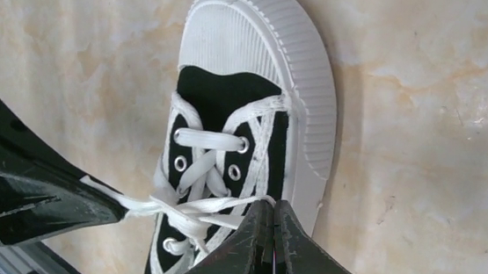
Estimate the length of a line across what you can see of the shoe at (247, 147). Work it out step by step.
Actual size ≈ 9.5 cm
Endpoints: (169, 114), (325, 181)
Apparent size = √((325 - 169)² + (181 - 114)²) = 170 px
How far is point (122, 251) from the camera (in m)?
0.371
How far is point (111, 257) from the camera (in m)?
0.389
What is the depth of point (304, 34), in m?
0.187
